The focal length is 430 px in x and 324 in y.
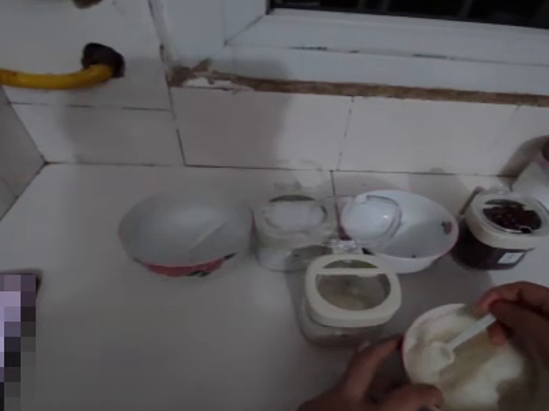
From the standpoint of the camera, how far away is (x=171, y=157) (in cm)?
56.7

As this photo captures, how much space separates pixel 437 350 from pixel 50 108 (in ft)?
1.661

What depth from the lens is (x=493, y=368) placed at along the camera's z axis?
1.047 feet

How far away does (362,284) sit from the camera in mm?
420

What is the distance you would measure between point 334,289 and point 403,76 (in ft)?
1.037

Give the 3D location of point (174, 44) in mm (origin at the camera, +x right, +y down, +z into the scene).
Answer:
(-100, -219, 450)

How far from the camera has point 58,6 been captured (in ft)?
1.303

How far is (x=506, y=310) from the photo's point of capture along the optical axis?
304 mm

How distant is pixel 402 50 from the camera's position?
0.443 metres

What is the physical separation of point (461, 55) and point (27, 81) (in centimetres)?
45.0

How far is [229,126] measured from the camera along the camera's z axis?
514 millimetres

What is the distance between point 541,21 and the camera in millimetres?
448

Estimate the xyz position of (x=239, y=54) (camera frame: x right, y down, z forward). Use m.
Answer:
(-0.035, -0.213, 0.456)

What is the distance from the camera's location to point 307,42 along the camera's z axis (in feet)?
1.454

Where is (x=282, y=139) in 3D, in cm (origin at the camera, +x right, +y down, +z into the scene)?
(1.1, -10.8, 52.9)
